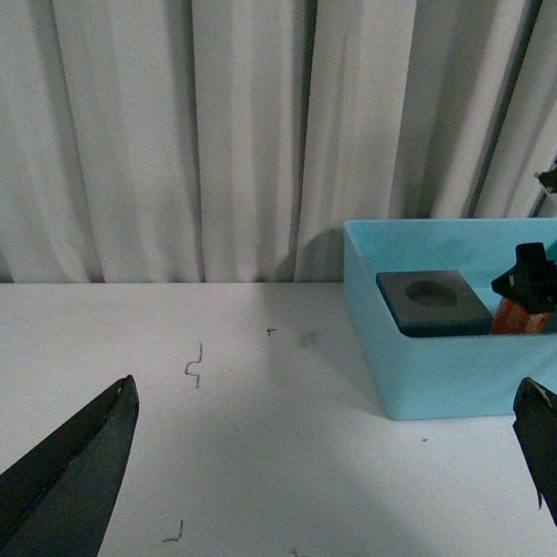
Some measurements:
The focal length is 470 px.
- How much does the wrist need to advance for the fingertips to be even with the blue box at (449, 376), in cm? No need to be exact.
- 22 cm
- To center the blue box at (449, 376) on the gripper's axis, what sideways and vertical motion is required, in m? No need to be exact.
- right: 0.14 m and down: 0.19 m
